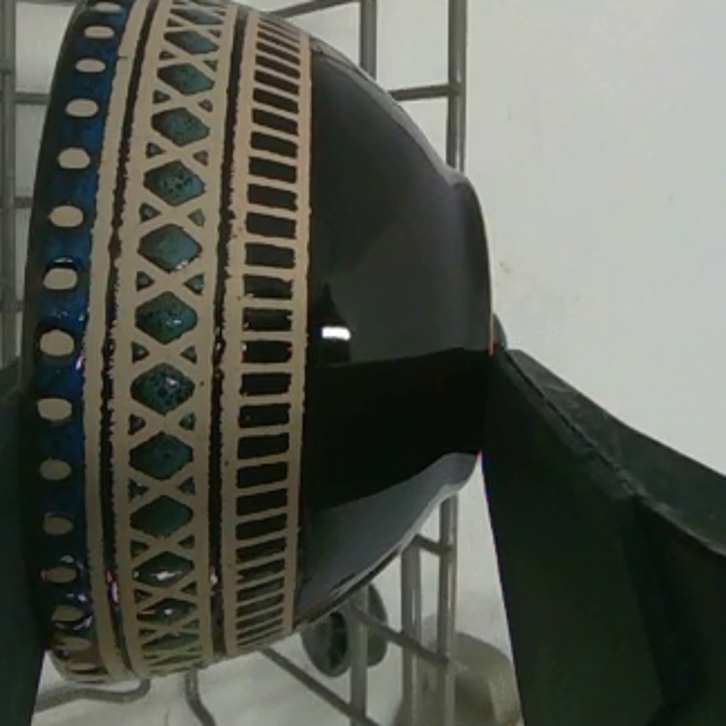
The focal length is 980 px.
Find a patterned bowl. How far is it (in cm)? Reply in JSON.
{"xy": [258, 314], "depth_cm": 10.9}
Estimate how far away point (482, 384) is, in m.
0.129
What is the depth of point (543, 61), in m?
0.402
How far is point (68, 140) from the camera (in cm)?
11.3
